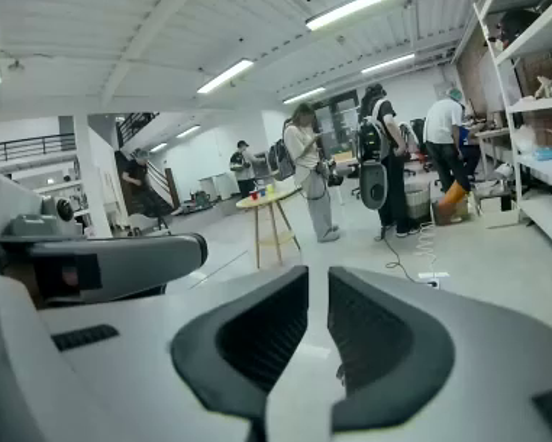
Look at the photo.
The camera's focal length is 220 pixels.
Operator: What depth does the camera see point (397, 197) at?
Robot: Approximately 1855 millimeters.
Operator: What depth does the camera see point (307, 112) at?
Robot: Approximately 2023 millimeters.
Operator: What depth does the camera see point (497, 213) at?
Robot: Approximately 1369 millimeters.
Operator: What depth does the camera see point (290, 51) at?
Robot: Approximately 2781 millimeters.
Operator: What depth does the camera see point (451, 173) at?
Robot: Approximately 2197 millimeters.
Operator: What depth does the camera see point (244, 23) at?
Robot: Approximately 2103 millimeters.
